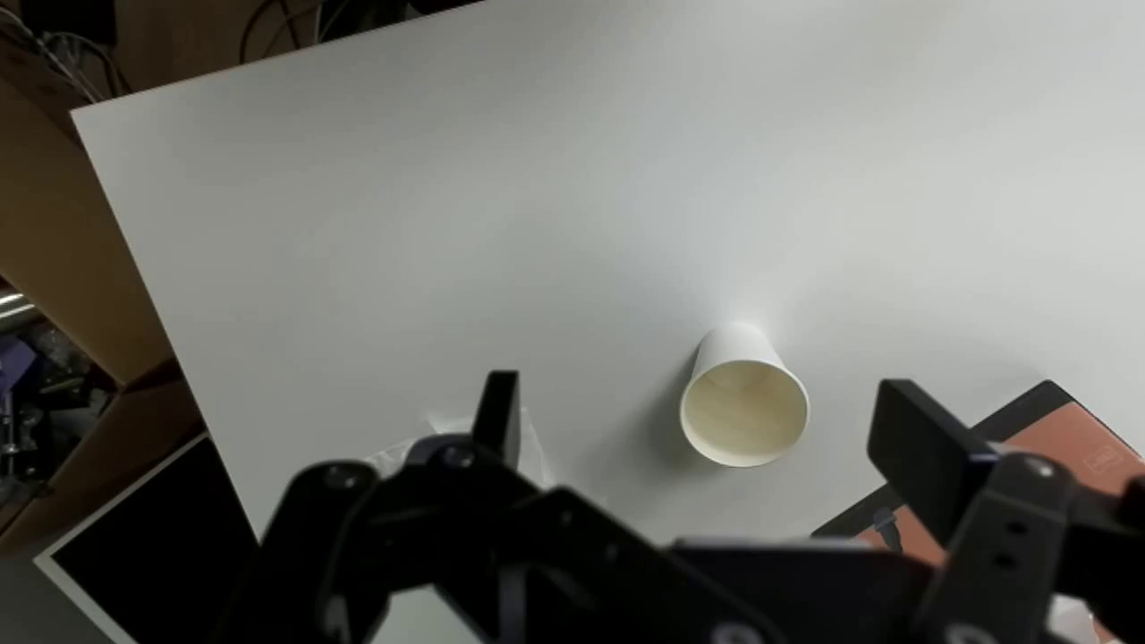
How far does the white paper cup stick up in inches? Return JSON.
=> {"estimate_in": 3.9}
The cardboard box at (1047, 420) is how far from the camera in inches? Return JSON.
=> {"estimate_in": 19.5}
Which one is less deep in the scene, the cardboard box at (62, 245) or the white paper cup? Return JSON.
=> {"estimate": "white paper cup"}
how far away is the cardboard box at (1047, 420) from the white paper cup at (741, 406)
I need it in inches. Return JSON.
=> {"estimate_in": 8.8}
